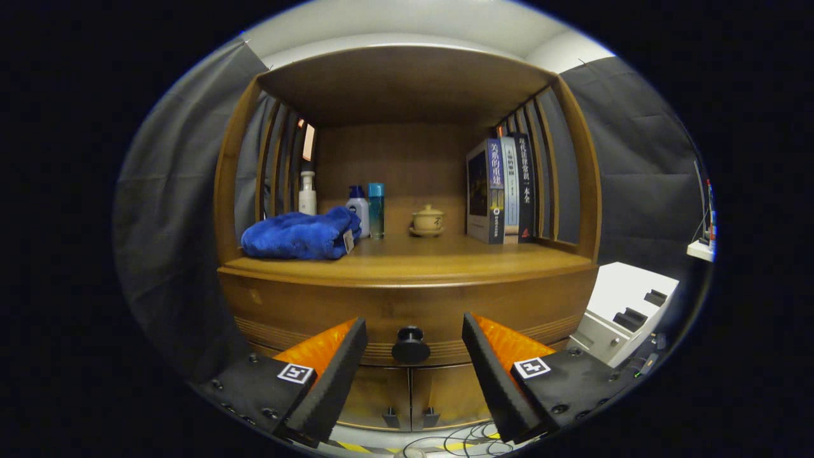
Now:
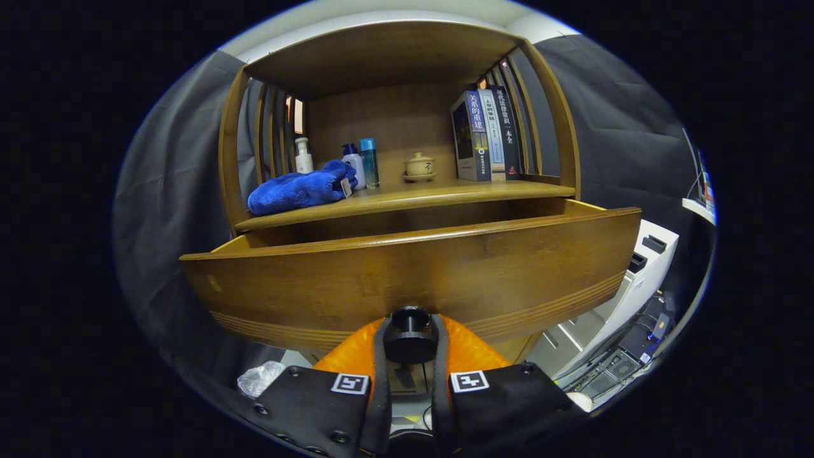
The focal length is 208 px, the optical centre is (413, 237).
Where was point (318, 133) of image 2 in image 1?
[326, 167]
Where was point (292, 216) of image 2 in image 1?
[287, 271]
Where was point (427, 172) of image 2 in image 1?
[436, 227]
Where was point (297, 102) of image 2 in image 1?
[309, 126]
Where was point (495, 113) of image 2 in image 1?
[515, 167]
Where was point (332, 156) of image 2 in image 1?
[338, 194]
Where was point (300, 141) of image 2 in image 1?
[306, 175]
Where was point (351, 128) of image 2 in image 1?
[361, 165]
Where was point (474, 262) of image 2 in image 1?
hidden
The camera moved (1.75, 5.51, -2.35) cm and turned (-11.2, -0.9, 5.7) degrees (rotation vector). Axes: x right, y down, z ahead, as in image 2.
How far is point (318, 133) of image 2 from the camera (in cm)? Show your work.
Same point in image 1: (326, 167)
Lens distortion: too large to triangulate
Depth ≈ 52.2 cm
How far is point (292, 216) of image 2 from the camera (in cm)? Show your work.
Same point in image 1: (287, 271)
Lens distortion: too large to triangulate
Depth ≈ 25.2 cm
